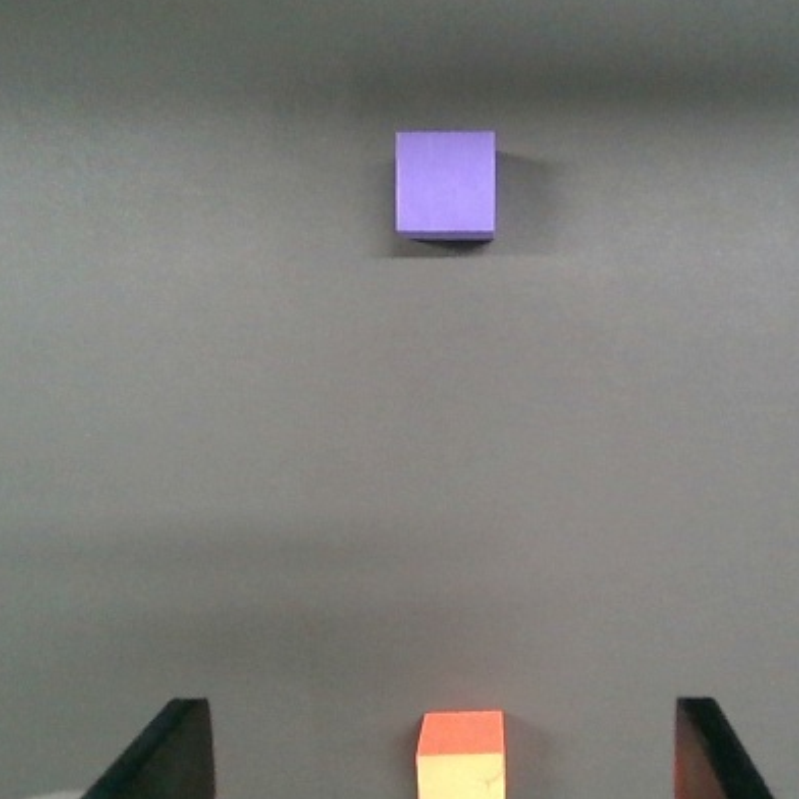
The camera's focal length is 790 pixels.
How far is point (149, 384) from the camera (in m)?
0.568
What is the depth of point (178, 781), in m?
0.137
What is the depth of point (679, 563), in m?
0.581
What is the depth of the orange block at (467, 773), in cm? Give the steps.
Real size ≈ 6.2 cm
Edge pixels: (416, 773), (506, 773)
Size in pixels = 506 - 416 = 90 px
Depth = focal length × real size / size in pixels = 790 × 6.2 / 90 = 54.4 cm
